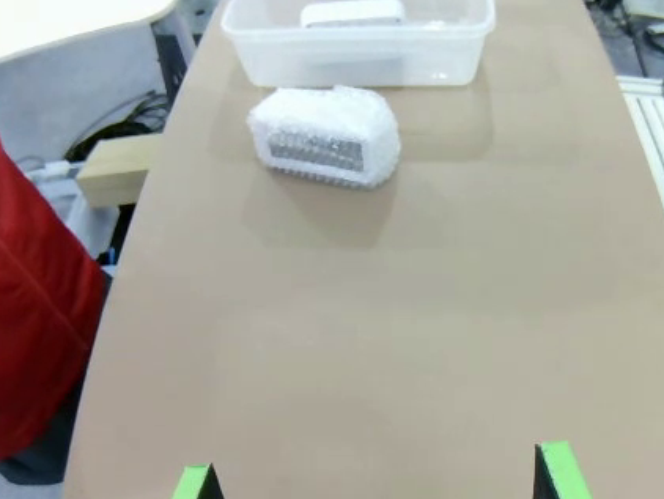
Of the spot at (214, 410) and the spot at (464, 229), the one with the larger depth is the spot at (464, 229).
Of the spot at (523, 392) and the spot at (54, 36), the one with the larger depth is the spot at (54, 36).
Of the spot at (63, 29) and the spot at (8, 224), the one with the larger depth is the spot at (63, 29).
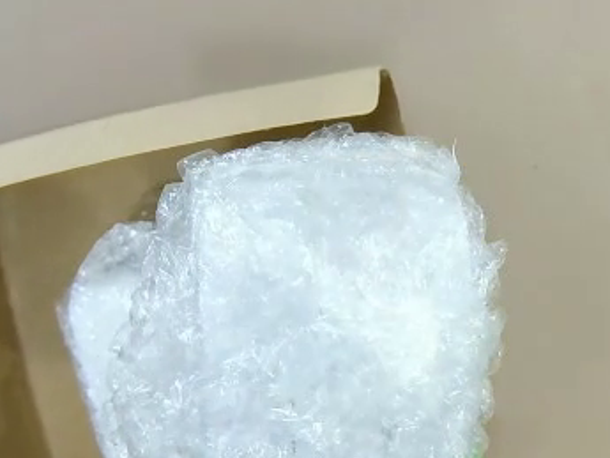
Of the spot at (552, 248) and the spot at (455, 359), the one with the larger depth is the spot at (552, 248).
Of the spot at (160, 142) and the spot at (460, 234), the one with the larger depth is the spot at (160, 142).
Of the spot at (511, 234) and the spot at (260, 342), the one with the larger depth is the spot at (511, 234).
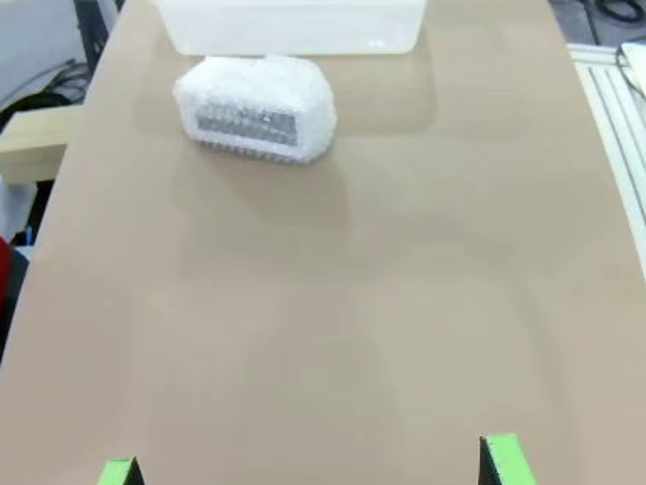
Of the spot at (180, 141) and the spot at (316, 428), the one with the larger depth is the spot at (180, 141).
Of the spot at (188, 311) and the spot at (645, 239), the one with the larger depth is the spot at (645, 239).
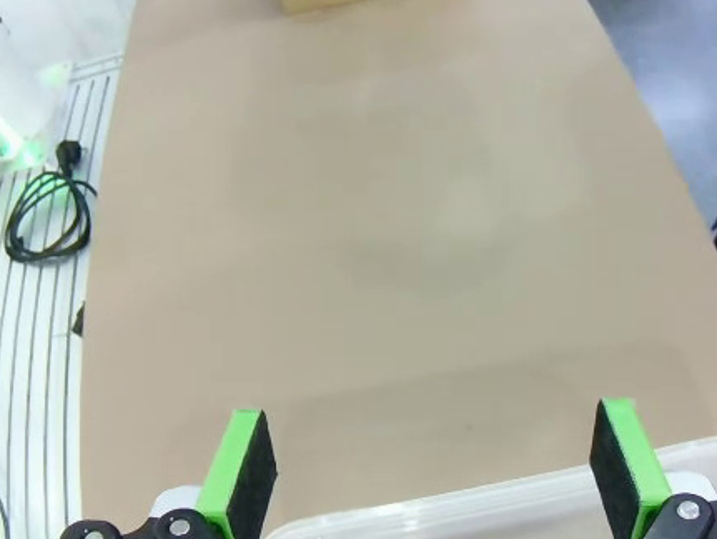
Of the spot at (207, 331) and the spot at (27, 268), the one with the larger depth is the spot at (27, 268).
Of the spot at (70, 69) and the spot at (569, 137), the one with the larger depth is the spot at (70, 69).
